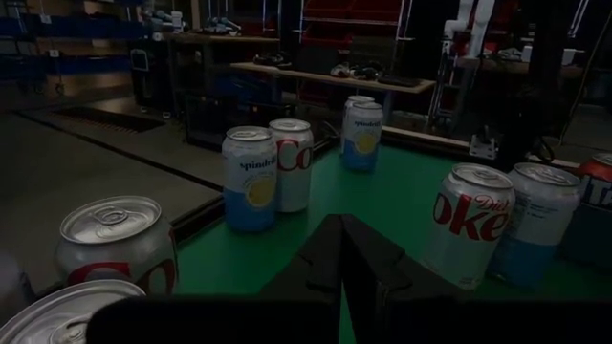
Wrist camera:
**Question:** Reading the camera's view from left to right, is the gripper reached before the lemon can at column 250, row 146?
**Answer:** no

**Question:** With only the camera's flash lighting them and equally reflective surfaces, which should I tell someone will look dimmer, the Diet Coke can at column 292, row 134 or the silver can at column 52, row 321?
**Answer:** the Diet Coke can

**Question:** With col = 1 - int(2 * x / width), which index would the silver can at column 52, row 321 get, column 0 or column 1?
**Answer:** column 1

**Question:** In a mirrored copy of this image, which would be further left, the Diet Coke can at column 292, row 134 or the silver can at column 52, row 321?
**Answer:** the Diet Coke can

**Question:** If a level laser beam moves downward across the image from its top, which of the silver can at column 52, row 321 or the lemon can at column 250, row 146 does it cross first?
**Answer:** the lemon can

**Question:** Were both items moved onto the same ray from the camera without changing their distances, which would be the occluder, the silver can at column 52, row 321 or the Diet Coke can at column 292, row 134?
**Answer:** the silver can

